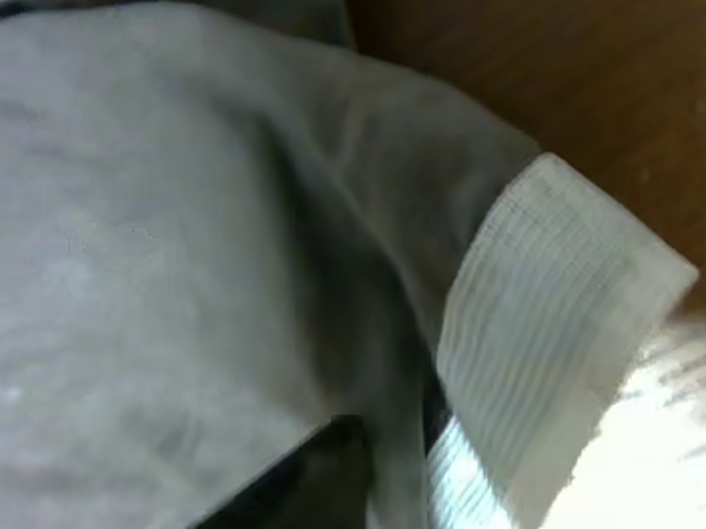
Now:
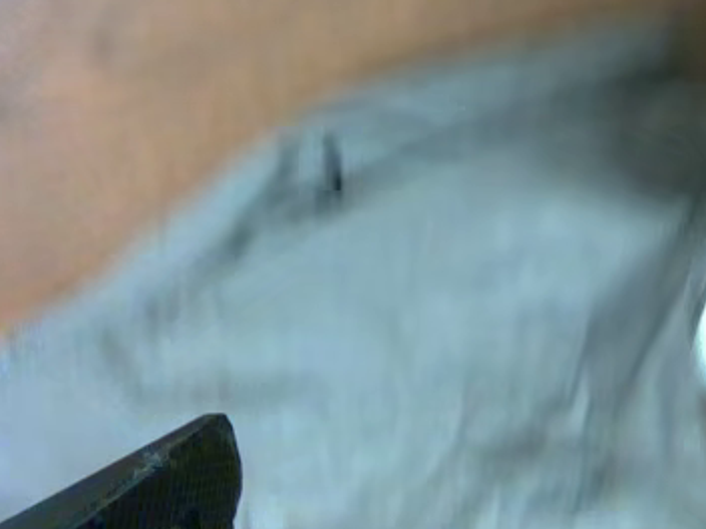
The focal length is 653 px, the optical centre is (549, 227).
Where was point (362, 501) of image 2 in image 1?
out of view
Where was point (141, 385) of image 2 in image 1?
out of view
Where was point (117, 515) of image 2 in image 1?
on the gripper
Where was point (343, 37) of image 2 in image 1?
out of view
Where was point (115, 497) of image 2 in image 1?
on the gripper
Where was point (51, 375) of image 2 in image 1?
out of view
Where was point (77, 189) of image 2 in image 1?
out of view
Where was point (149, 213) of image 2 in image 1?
out of view
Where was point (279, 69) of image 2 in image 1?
out of view
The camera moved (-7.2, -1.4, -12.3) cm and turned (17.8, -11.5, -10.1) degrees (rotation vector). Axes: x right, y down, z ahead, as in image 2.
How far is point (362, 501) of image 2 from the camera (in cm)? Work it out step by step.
In image 1: out of view, so can't triangulate
Depth ≈ 28.1 cm
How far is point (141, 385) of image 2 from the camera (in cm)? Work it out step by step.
In image 1: out of view, so can't triangulate
Depth ≈ 32.9 cm
